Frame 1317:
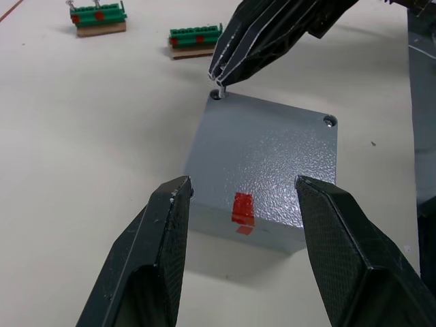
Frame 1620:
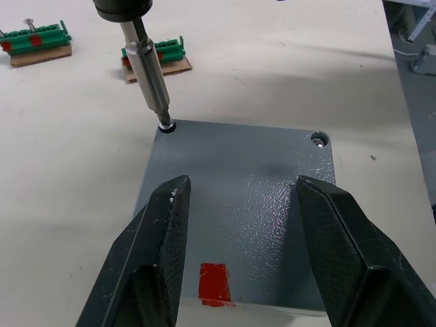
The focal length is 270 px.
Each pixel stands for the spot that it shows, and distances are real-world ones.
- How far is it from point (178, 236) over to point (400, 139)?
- 0.189 m
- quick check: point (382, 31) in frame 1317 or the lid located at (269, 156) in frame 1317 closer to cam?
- The lid located at (269, 156) in frame 1317
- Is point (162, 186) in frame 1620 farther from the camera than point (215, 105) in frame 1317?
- No
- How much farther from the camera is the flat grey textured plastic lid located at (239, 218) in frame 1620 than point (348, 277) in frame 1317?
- 0.034 m
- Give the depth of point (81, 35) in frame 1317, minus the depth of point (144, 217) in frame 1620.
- 0.173 m
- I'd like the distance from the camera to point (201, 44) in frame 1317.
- 0.238 m
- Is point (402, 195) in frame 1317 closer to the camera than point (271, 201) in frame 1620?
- No
